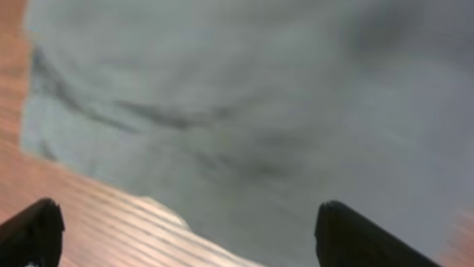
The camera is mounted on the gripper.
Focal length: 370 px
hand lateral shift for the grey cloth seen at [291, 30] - 60 mm to the right
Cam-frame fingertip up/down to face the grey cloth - Up
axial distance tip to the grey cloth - 140 mm
